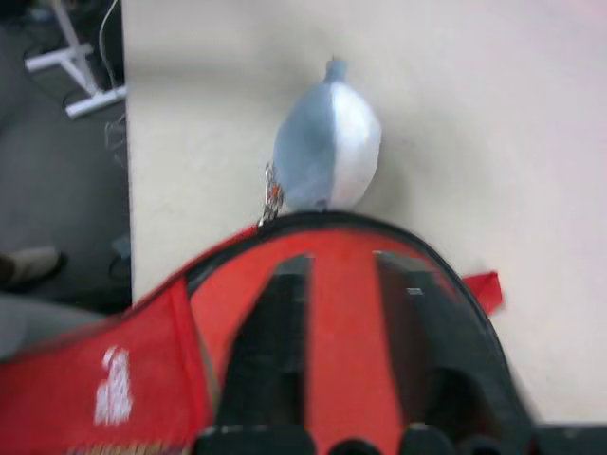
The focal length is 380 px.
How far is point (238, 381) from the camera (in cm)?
6.0
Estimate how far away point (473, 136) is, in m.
0.321
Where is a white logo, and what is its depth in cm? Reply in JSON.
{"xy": [115, 400], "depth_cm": 17.2}
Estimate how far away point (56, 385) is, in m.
0.173
